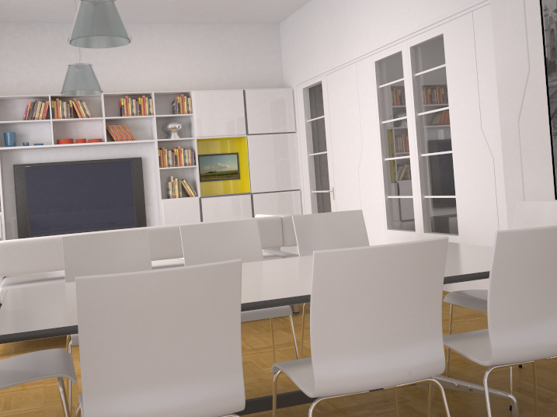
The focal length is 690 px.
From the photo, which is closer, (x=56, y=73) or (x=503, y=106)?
(x=503, y=106)

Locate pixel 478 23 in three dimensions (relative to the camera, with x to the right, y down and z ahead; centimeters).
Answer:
(167, -154, 568)

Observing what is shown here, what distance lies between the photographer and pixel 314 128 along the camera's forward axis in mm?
9757

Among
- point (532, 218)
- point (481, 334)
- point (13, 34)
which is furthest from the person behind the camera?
point (13, 34)

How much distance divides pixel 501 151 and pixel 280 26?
5.42 m

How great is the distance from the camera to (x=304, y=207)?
389 inches

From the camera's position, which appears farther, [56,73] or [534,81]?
[56,73]

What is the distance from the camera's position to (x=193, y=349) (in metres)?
2.04

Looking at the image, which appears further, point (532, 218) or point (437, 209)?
point (437, 209)

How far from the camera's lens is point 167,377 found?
2019 millimetres

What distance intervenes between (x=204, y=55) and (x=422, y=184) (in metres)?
4.39

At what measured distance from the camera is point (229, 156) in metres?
9.88

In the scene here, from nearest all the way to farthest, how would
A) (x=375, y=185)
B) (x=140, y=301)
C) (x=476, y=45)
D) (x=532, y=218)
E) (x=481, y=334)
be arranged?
(x=140, y=301), (x=481, y=334), (x=532, y=218), (x=476, y=45), (x=375, y=185)

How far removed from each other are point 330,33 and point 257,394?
574 cm

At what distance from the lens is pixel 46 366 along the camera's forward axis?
2.76m

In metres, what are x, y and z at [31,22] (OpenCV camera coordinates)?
(-3.30, -2.48, 9.06)

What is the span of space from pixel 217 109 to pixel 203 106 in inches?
7.9

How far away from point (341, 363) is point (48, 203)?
24.8ft

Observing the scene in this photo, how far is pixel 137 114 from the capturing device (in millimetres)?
9212

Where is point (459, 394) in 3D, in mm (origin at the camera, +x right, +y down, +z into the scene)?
(919, 941, 3560)

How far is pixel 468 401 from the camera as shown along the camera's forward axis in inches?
135

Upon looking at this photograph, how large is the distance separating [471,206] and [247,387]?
9.77 feet

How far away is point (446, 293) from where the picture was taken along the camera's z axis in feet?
21.1
